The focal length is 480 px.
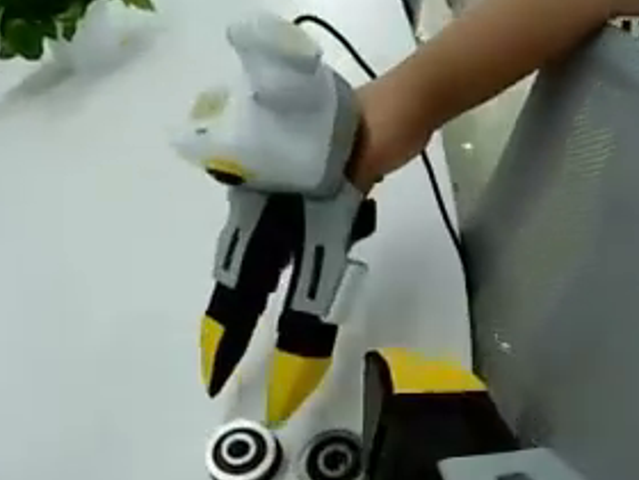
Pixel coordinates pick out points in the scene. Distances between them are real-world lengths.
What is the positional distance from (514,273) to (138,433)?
0.905 ft

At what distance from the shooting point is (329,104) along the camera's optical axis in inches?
8.69

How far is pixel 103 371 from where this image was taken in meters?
0.324

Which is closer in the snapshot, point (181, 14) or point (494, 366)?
point (494, 366)

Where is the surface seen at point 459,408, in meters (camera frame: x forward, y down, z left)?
(0.096, 0.036, -0.032)

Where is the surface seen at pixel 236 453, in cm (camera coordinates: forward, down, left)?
(25.8, 12.3, 3.8)

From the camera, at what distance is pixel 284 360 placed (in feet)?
0.827

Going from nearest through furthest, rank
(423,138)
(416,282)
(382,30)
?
(423,138), (416,282), (382,30)

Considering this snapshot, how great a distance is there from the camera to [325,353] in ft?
0.832

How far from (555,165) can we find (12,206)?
1.841 feet

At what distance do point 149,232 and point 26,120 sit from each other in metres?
0.454

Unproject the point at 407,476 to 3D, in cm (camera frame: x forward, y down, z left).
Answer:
(8.3, 4.4, -2.0)

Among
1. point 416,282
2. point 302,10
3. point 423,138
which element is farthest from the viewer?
point 302,10

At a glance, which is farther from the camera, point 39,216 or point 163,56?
point 163,56

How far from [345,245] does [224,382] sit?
119 millimetres

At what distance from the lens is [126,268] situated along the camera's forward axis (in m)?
0.404

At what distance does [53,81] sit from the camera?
80.7 centimetres

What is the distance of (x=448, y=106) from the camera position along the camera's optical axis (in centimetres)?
28.4

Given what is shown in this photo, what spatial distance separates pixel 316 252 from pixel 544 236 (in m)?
0.170

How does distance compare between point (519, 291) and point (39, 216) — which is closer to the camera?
point (519, 291)

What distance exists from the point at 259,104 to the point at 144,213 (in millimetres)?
295

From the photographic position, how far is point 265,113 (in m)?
0.208

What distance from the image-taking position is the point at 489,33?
26.7 cm
